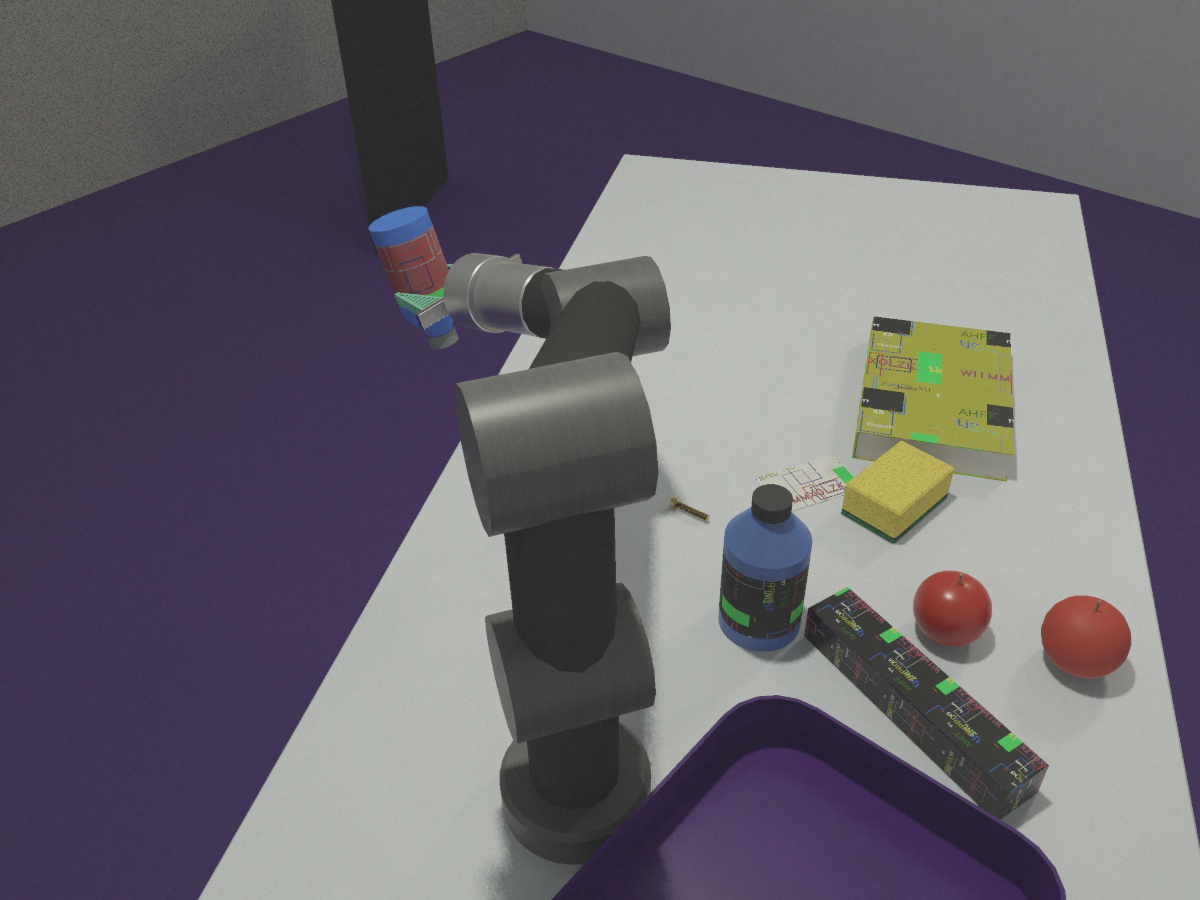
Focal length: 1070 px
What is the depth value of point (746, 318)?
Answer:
1.230 m
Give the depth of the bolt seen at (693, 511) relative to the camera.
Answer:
0.968 m
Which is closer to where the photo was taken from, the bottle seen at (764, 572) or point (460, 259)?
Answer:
the bottle seen at (764, 572)
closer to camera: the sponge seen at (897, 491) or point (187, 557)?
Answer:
the sponge seen at (897, 491)
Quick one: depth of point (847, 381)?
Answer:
1.130 m
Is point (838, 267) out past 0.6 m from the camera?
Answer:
yes
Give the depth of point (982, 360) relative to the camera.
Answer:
1.098 m
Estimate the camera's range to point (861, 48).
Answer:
3.858 m
